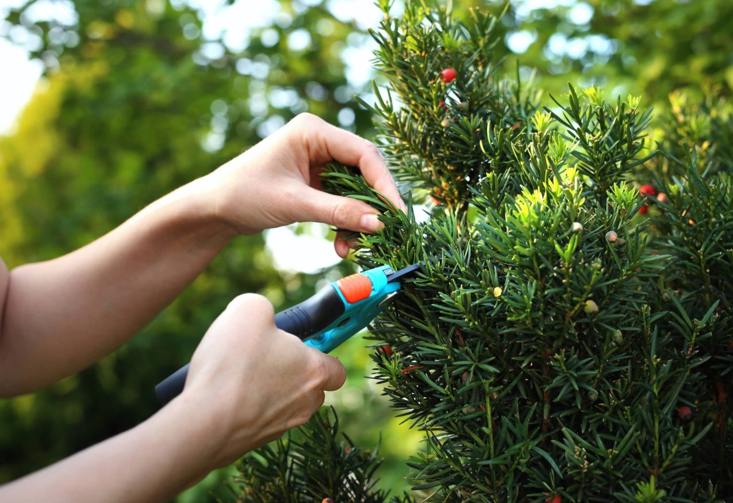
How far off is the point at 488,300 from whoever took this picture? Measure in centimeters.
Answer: About 50.4cm
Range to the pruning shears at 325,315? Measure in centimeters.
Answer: About 55.7cm
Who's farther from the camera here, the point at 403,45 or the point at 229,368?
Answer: The point at 403,45
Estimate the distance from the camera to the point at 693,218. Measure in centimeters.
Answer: About 55.4cm
